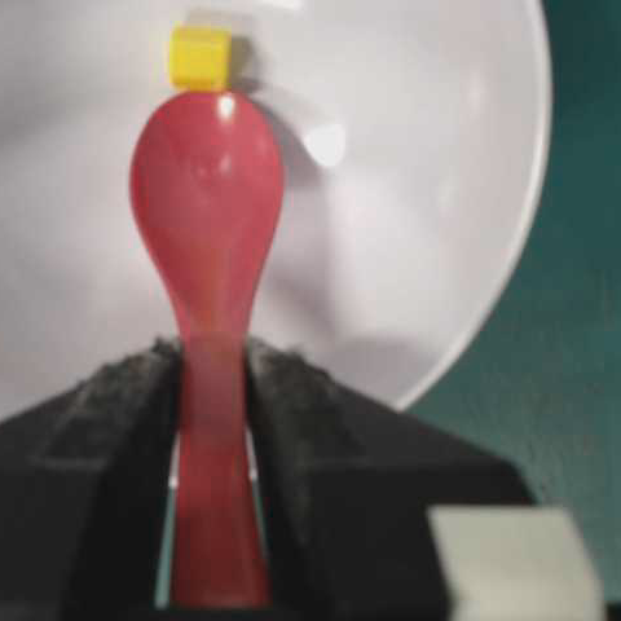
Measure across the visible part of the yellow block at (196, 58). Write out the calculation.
Actual size ≈ 1.6 cm
Edges: (170, 58), (230, 58)
Size in pixels = 230 - 170 = 60 px
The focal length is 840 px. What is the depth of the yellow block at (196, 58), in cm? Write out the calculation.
Distance from the camera = focal length · actual size / size in pixels = 840 · 1.6 / 60 = 22.4 cm
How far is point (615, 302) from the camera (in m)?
0.250
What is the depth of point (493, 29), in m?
0.191
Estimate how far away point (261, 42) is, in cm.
23.3
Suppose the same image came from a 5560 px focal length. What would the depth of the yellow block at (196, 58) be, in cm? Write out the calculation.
Distance from the camera = focal length · actual size / size in pixels = 5560 · 1.6 / 60 = 148.3 cm
